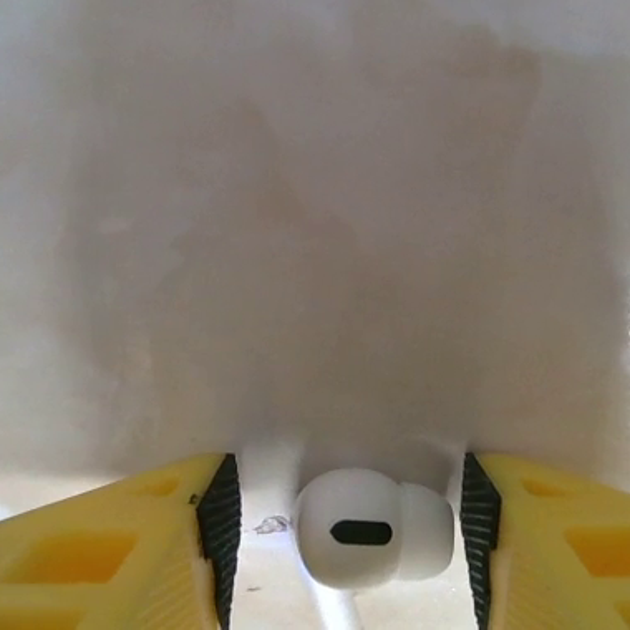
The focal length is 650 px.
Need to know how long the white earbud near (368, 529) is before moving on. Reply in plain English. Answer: It comes to about 2.2 cm.
